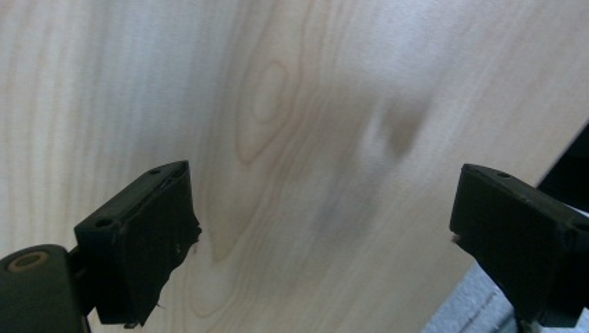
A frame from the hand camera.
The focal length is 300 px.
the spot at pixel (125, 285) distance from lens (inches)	2.5
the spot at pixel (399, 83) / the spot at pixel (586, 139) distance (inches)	3.2
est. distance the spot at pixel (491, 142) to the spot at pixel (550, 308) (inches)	3.0
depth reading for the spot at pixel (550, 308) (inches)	2.6
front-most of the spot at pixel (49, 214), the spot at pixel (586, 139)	spot at pixel (586, 139)
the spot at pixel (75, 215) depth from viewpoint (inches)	5.7
